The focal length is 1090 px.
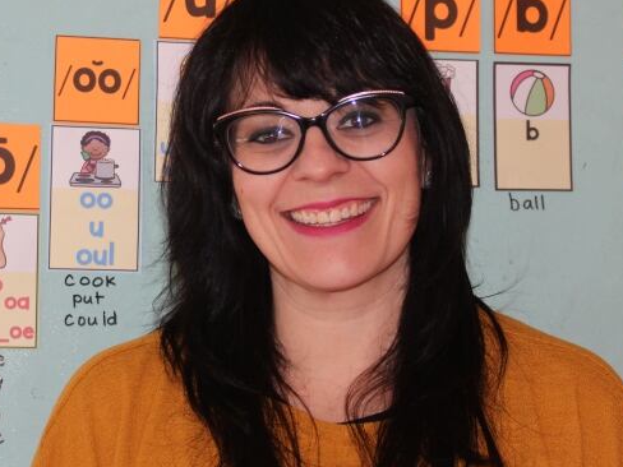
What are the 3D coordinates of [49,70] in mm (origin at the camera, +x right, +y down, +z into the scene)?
(-320, -199, 1323)

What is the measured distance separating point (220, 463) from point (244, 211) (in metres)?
0.26

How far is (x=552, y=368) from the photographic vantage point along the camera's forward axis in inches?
46.5

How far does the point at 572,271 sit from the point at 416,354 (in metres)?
0.35

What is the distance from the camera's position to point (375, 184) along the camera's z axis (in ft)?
3.60

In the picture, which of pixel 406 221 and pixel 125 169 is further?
pixel 125 169

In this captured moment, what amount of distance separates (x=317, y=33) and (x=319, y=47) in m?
0.02

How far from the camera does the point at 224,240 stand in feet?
4.00

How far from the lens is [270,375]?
1.19 metres

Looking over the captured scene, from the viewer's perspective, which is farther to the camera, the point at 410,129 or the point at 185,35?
the point at 185,35

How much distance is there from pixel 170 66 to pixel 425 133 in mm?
372

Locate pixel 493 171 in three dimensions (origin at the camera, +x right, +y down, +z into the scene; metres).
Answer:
(0.24, -0.08, 1.43)

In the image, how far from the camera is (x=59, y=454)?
1.15 m

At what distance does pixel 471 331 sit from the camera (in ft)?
3.94

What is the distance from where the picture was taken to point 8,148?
1.31 metres

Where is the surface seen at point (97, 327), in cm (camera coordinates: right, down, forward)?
(-26, 11, 133)

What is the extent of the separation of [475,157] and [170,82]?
0.40 m

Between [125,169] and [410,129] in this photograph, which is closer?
[410,129]

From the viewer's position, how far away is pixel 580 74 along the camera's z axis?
1449mm

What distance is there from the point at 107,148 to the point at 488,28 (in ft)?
1.70

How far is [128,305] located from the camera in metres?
1.35
